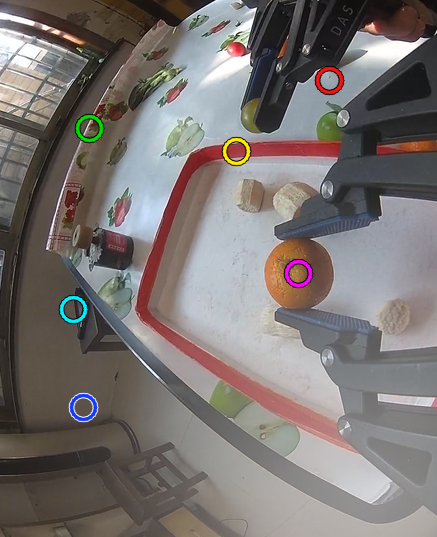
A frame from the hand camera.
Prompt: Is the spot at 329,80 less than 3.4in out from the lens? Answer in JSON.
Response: {"answer": false}

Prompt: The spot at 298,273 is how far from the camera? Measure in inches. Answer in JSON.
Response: {"answer_in": 4.1}

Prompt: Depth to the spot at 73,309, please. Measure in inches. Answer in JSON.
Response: {"answer_in": 51.9}

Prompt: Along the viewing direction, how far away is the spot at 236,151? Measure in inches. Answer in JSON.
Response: {"answer_in": 9.2}

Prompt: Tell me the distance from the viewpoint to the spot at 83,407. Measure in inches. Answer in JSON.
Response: {"answer_in": 56.8}

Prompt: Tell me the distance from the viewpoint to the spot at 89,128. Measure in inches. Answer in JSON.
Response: {"answer_in": 18.1}

